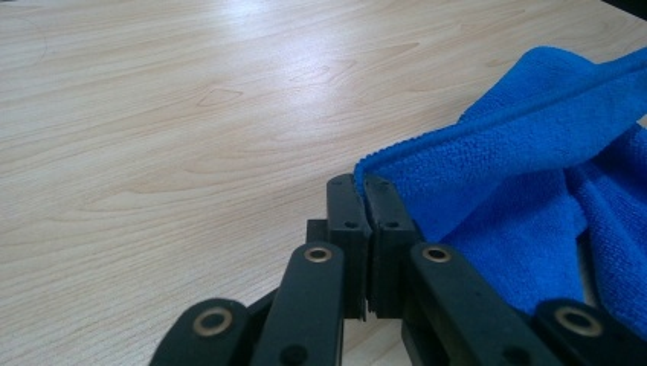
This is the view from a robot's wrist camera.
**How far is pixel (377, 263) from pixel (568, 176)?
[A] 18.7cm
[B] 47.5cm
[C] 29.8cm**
A

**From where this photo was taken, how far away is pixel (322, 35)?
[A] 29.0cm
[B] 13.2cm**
A

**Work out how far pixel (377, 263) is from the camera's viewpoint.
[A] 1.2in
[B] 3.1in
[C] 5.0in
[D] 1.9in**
B

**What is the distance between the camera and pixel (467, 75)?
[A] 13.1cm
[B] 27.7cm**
B

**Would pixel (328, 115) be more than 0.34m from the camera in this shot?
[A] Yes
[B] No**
B

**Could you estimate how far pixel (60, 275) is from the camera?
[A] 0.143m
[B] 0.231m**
A

